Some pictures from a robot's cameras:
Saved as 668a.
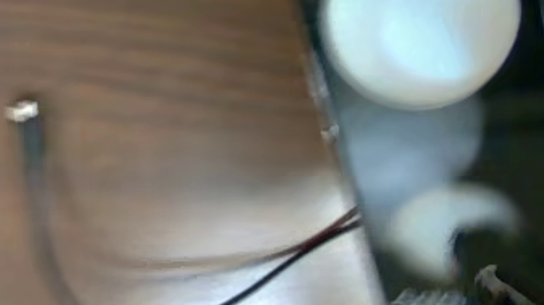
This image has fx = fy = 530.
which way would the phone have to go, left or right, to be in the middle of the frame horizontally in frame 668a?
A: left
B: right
A
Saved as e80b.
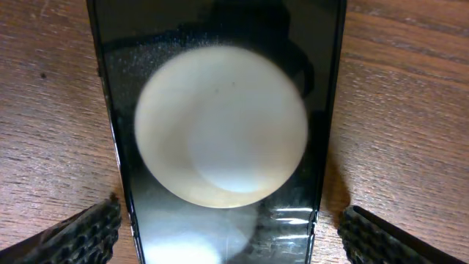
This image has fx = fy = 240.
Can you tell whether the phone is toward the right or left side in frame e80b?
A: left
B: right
A
